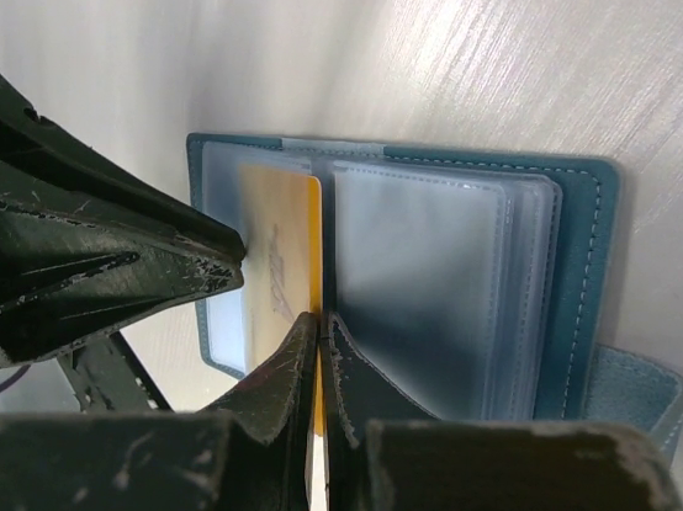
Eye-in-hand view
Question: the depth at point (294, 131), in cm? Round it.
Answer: Its depth is about 16 centimeters.

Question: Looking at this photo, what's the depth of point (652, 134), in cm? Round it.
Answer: About 9 centimeters from the camera.

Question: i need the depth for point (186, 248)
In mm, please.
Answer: Point (186, 248) sits about 155 millimeters away.

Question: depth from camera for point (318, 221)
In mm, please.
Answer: Around 139 millimeters.

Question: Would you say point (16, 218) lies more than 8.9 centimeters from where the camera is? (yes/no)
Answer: Yes.

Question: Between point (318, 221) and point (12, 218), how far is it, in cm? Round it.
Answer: Approximately 9 centimeters.

